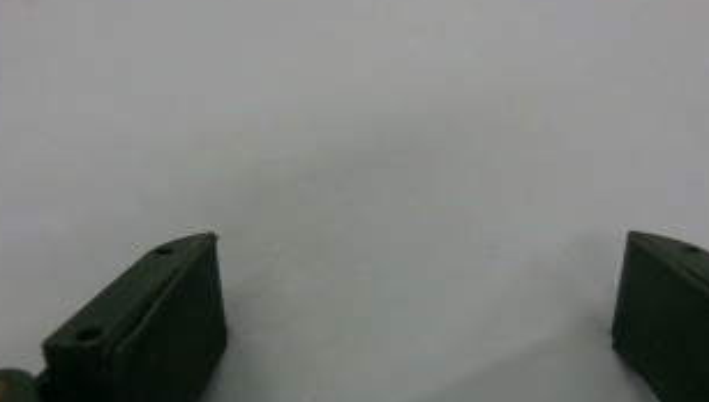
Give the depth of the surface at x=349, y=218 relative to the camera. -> Around 14.6 cm.
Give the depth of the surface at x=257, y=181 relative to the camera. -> Around 15.4 cm.
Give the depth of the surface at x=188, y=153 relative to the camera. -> Around 16.0 cm.
